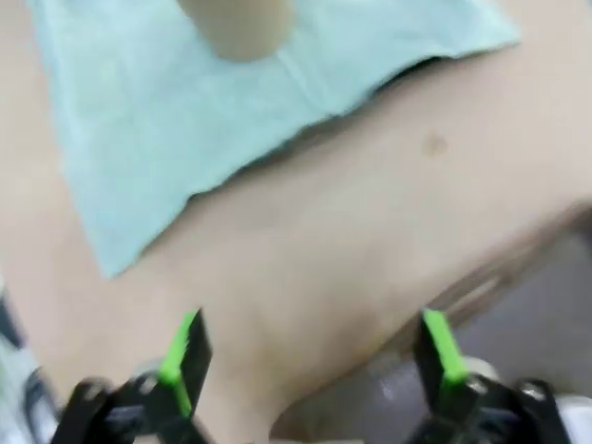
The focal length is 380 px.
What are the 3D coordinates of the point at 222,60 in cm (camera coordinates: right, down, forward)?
(-5.3, -11.4, 25.2)

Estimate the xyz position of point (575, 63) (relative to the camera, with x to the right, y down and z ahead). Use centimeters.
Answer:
(23.4, -13.3, 23.9)

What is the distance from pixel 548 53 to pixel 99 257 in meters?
0.39

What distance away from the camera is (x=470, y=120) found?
0.24m

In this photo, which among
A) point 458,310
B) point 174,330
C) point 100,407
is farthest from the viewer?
point 174,330

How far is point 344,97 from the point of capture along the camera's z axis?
232mm

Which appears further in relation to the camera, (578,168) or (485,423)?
(578,168)

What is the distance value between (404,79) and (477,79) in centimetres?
5.7

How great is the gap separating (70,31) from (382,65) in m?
0.27

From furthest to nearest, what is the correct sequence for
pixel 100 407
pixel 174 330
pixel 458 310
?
1. pixel 174 330
2. pixel 458 310
3. pixel 100 407

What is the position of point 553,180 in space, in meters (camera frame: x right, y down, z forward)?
(0.186, -0.030, 0.232)

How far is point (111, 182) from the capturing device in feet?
0.82

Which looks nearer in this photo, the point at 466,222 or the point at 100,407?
the point at 100,407

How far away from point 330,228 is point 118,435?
0.18 m

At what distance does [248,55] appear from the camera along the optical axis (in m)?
0.24

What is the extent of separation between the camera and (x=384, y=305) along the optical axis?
0.778ft

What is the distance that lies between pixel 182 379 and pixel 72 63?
0.943 ft

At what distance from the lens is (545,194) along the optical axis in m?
0.23

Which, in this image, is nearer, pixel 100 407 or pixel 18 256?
pixel 100 407

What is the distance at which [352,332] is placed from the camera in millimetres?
237

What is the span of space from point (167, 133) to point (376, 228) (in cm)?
15.5

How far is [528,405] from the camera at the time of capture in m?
0.07

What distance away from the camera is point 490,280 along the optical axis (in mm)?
220
